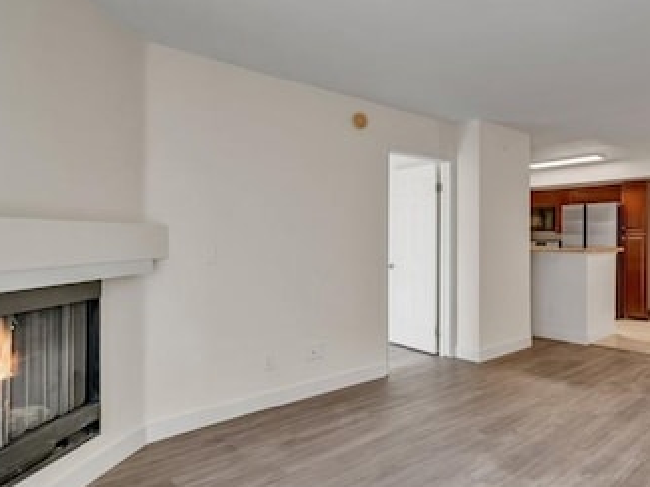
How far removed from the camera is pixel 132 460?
3.08 meters

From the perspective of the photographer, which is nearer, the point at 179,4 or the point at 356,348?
the point at 179,4

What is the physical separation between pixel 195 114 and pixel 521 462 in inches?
116

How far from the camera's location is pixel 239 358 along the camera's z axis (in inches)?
142

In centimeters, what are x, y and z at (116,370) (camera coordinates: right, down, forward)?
(-109, 71, 307)

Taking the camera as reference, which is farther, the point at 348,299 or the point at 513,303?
the point at 513,303

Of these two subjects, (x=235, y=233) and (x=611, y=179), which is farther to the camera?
(x=611, y=179)

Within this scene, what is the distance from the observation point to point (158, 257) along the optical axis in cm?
319

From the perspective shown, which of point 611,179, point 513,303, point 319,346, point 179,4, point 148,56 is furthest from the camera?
point 611,179

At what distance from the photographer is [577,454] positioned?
256 cm

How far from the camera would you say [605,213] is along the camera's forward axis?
22.5ft

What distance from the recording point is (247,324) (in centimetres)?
363

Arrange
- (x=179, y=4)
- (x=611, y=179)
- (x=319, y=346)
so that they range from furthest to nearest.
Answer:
(x=611, y=179)
(x=319, y=346)
(x=179, y=4)

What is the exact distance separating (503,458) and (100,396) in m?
2.23

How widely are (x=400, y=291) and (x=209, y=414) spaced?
2648 mm

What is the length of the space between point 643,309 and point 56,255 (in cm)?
727

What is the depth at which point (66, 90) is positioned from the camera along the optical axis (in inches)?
106

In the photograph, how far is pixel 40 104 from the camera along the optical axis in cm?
254

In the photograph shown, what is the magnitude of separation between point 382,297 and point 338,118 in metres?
1.59

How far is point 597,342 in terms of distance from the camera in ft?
17.0

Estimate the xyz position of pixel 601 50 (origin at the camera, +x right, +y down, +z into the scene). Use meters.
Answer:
(1.74, -1.21, 2.69)

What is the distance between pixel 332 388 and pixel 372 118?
232 centimetres

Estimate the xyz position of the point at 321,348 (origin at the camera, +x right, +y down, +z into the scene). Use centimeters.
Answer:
(3, 84, 399)
